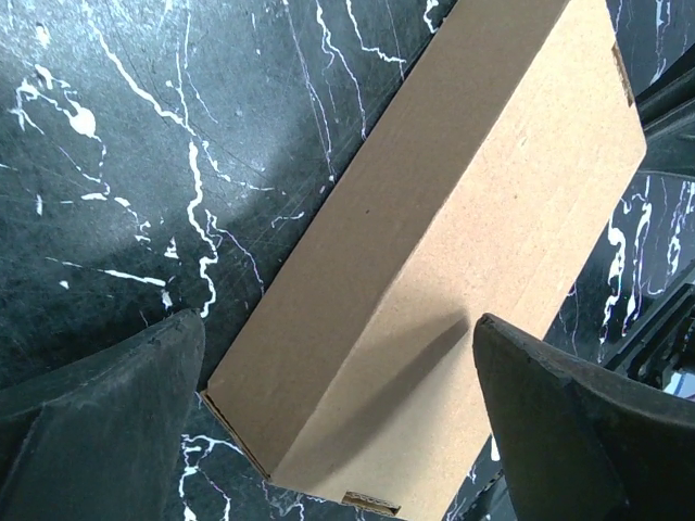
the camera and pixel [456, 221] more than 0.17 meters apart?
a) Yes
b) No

b

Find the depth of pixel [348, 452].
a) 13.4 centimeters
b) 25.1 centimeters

a

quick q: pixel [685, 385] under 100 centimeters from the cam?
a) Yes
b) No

a

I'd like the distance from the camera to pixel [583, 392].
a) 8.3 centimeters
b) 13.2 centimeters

a

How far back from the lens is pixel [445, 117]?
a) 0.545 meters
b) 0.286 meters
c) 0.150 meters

c

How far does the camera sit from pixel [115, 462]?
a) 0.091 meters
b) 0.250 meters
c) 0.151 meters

a

